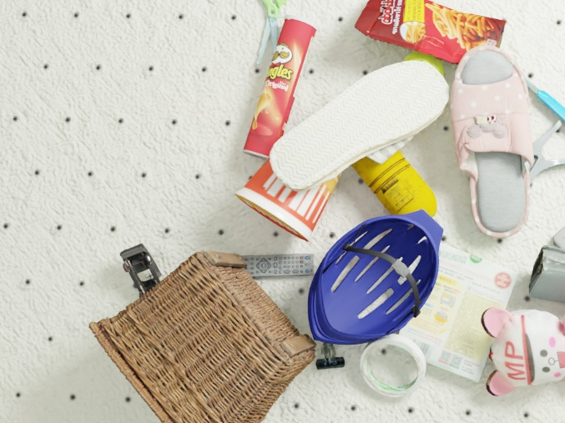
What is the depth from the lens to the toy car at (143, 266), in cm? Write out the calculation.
Opposite edges: (127, 248), (150, 289)
Real size across the line of sight ≈ 6.9 cm
Size in the image = √((150 − 127)² + (289 − 248)²) = 47 px
Focal length ≈ 770 px
Depth = focal length × real size / size in the image = 770 × 6.9 / 47 = 113.0 cm
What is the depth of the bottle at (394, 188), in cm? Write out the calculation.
Opposite edges: (352, 165), (435, 213)
Real size across the line of sight ≈ 14.0 cm
Size in the image = √((435 − 352)² + (213 − 165)²) = 96 px
Depth = focal length × real size / size in the image = 770 × 14.0 / 96 = 112.3 cm
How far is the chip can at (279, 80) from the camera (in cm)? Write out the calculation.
Opposite edges: (301, 21), (257, 156)
Real size across the line of sight ≈ 21.2 cm
Size in the image = √((301 − 257)² + (156 − 21)²) = 142 px
Depth = focal length × real size / size in the image = 770 × 21.2 / 142 = 115.0 cm
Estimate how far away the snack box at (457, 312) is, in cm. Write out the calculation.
Opposite edges: (480, 257), (436, 367)
Real size across the line of sight ≈ 17.1 cm
Size in the image = √((480 − 436)² + (367 − 257)²) = 118 px
Depth = focal length × real size / size in the image = 770 × 17.1 / 118 = 111.6 cm
